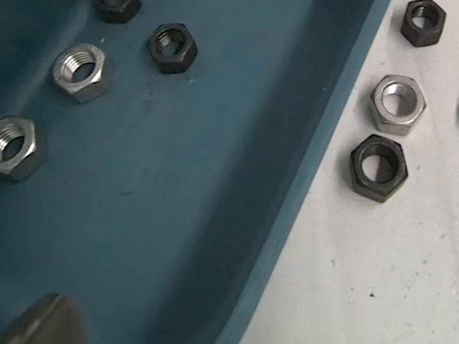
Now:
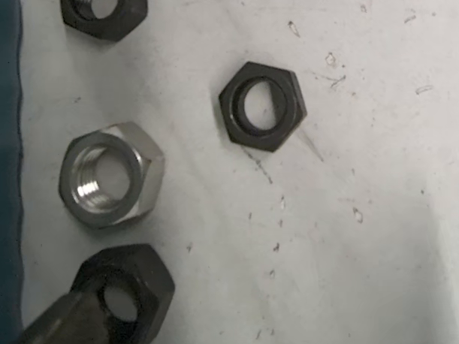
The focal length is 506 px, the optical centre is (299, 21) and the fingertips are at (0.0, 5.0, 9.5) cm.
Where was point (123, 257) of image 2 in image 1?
[392, 144]
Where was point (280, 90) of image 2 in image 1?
out of view
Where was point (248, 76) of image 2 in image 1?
out of view
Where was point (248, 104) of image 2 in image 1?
out of view
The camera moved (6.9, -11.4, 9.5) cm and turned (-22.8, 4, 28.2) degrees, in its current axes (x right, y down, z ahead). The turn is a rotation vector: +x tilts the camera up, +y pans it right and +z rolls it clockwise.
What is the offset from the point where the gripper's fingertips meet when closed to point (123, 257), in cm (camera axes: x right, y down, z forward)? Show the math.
Match in image 1: (392, 144)
Lens distortion: small
Without the rotation = (392, 144) rotated by (22.8, -4, -28.2) degrees = (354, -102)
Shift in y = -102 - 257 = -359 px
Pixels from centre = -102 - 21 = -123 px
Depth = (focal length · move down - pixels from centre · move ahead) / shift = (506 · (-11.4) - (-123) · 9.5) / (-359) = (-5768.4 - (-1168.5)) / (-359) = -4599.9 / (-359) = 12.8 cm
Right of the camera ≈ -4.5 cm
Down from the camera ≈ 5.6 cm
From the fingertips = (right, down, depth) - fingertips = (-4.5, 5.6, 12.8) - (0.0, 5.0, 9.5) = (-4.5, 0.6, 3.3) cm
Would closing now pinch that exact spot? no
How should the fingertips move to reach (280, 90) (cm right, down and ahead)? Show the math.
Match in image 1: out of view, so can't triangulate
Depth by eye ≈ 13.2 cm
Right of the camera = (x - centre x) · depth / focal length = (280 - 299) · 13.2 / 506 = -0.5 cm
Down from the camera = (y - centre y) · depth / focal length = (90 - 21) · 13.2 / 506 = 1.8 cm
From the fingertips = (right, down, depth) - fingertips = (-0.5, 1.8, 13.2) - (0.0, 5.0, 9.5) = (-0.5, -3.2, 3.7) cm
Would closing now pinch that exact spot? no
